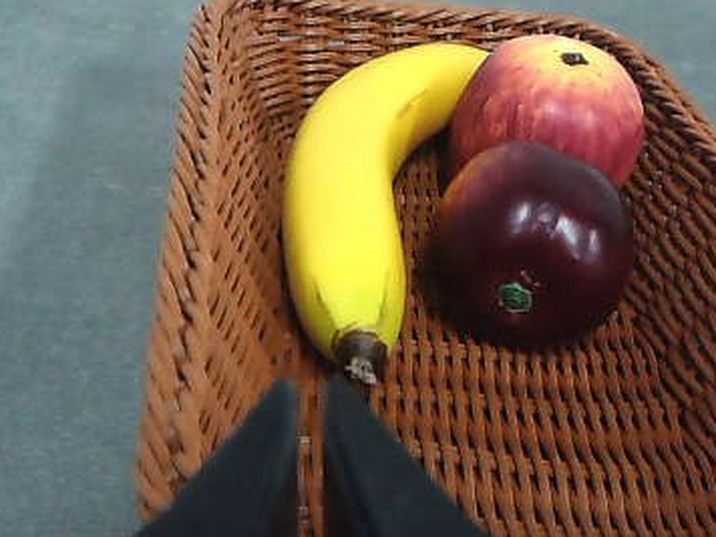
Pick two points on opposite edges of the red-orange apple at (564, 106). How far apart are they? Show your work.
True span ≈ 6.6 cm
Edge pixels: (462, 98), (644, 114)
Span in the image = √((644 - 462)² + (114 - 98)²) = 183 px
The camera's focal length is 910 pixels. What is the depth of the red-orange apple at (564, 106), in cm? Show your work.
Distance = focal length × true span / span in the image = 910 × 6.6 / 183 = 32.8 cm
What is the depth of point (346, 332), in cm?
24.9
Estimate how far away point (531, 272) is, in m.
0.28
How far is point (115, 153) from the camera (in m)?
0.38
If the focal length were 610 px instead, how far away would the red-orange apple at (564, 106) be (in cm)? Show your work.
Distance = focal length × true span / span in the image = 610 × 6.6 / 183 = 22.0 cm
